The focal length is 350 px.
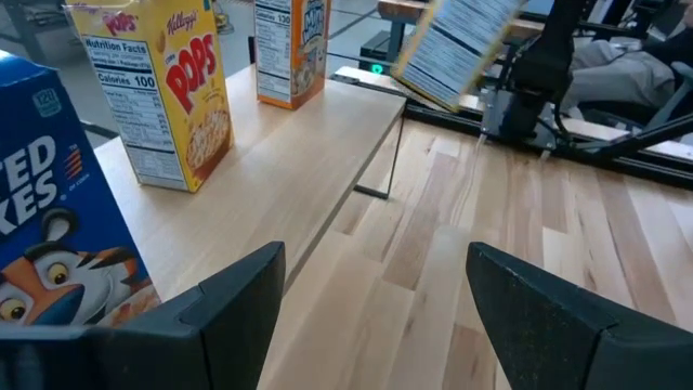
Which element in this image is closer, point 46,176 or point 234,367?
point 234,367

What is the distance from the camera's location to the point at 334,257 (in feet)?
1.31

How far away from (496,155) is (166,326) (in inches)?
24.17

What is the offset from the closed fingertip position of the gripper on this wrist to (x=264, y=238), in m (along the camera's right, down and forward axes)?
(-0.062, 0.006, 0.106)

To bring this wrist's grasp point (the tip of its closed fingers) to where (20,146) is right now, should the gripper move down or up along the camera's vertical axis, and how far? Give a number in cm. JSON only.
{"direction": "up", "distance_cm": 3.3}

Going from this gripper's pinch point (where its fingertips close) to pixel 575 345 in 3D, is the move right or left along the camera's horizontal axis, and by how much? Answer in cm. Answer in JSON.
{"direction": "right", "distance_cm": 3.1}

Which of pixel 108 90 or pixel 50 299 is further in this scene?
pixel 108 90

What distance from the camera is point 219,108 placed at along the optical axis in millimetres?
255

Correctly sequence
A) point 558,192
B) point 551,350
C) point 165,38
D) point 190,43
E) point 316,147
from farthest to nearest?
point 558,192 → point 316,147 → point 190,43 → point 165,38 → point 551,350

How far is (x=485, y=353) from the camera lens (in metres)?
0.33

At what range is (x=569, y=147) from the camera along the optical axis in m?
0.59

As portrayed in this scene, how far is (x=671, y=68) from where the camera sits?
1.60m

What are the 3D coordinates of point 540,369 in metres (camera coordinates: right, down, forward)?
(0.040, 0.036, 0.072)

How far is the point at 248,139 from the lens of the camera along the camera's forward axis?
0.983 feet

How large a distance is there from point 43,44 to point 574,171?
4.06 meters

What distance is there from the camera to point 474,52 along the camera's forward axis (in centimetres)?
19.1

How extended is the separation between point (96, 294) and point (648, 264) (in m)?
0.55

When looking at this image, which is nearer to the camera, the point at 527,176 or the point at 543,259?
the point at 543,259

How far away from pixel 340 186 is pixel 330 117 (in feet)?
0.35

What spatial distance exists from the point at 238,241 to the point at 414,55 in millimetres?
148

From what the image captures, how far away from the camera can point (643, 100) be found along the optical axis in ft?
5.52

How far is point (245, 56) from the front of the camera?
324.5 cm

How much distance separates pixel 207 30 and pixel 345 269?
26.3 centimetres

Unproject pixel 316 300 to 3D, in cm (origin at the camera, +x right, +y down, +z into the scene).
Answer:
(-3.2, 10.4, 35.5)

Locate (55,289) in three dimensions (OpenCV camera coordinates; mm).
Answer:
(-100, 31, 118)

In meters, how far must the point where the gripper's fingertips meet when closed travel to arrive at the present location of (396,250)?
0.31

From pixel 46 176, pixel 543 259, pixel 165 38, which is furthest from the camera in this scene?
pixel 543 259
